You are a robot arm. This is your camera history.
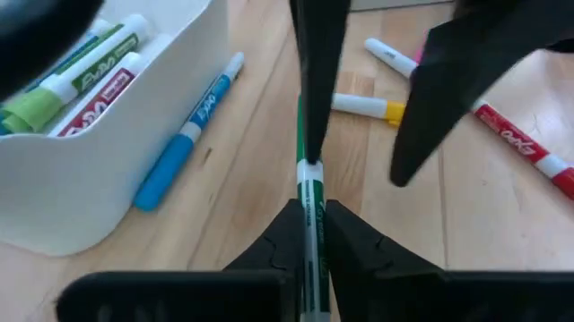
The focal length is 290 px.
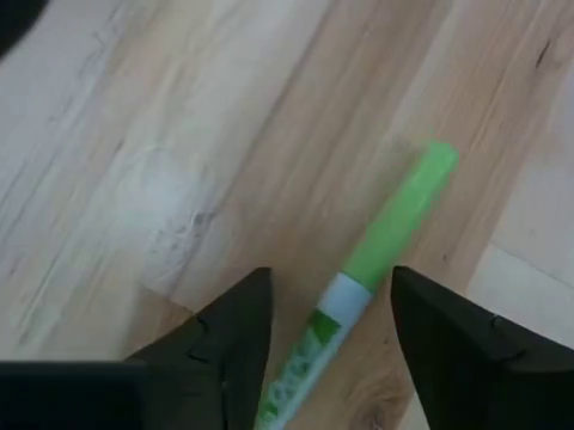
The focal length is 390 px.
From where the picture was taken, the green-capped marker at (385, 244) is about 4.2 in away.
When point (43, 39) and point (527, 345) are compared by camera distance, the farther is point (43, 39).
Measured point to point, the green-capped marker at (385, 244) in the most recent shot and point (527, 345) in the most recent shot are 1.9 in apart.
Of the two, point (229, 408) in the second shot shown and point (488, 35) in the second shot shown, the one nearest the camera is point (229, 408) in the second shot shown.
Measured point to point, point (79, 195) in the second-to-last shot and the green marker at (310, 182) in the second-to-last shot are 3.7 in apart.
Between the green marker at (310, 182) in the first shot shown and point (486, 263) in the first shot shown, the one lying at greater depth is point (486, 263) in the first shot shown.
